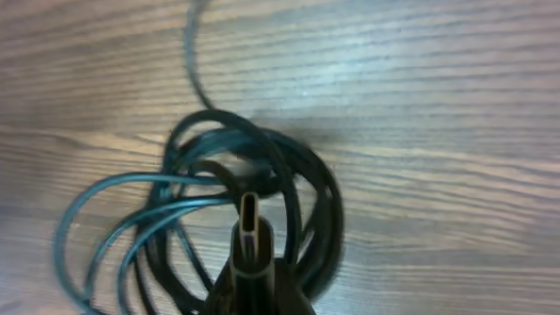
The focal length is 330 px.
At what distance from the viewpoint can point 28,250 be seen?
300 mm

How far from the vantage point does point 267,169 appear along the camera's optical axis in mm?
261

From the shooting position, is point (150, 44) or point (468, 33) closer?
point (468, 33)

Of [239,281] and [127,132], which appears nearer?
[239,281]

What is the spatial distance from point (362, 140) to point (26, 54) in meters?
0.300

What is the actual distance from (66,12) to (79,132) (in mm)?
104

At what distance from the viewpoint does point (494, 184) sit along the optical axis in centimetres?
25.0

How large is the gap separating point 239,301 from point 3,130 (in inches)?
13.15

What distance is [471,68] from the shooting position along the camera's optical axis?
244mm

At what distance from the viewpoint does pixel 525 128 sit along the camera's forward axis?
0.244 m

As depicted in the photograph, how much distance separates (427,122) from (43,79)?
12.73 inches

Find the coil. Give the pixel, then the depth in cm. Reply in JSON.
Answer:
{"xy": [183, 224], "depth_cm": 27.9}

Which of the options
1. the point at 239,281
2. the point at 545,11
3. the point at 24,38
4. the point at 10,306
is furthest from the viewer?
the point at 10,306

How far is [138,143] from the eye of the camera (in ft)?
0.912

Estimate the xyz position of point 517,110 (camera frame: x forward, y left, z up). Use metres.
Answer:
(0.244, -0.171, 0.034)

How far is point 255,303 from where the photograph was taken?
0.070 metres

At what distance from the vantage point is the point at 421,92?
0.819ft

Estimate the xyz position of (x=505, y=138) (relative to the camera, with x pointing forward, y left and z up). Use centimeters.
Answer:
(24.6, -16.3, 1.4)
